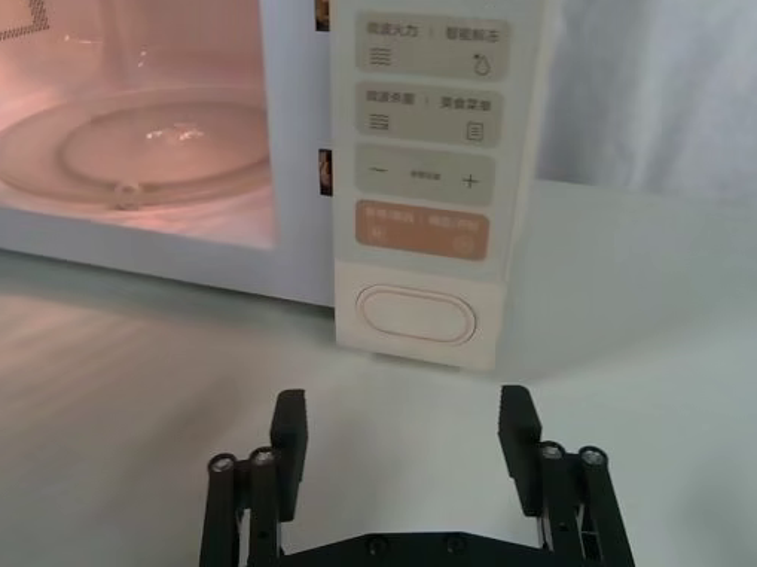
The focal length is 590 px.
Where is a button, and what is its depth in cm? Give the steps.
Pixel: (417, 316)
Edge pixels: (358, 304), (476, 324)
Size in pixels = √((476 − 358)² + (324 − 304)²) = 120 px
Physical size ≈ 5.7 cm
Depth = focal length × physical size ÷ size in pixels = 590 × 5.7 ÷ 120 = 28.0 cm
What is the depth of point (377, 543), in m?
0.122
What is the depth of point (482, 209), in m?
0.245
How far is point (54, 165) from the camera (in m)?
0.402
